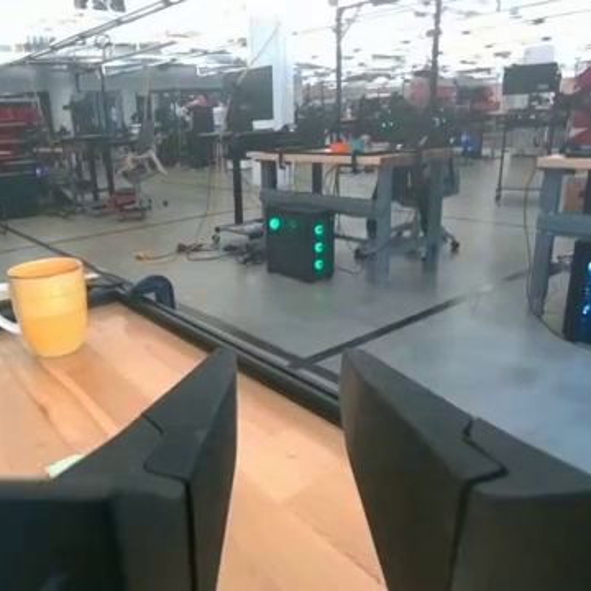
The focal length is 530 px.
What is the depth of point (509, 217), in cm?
440.2
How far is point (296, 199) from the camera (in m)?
3.73
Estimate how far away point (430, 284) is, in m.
3.55
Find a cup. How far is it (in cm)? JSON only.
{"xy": [45, 286], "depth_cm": 59.4}
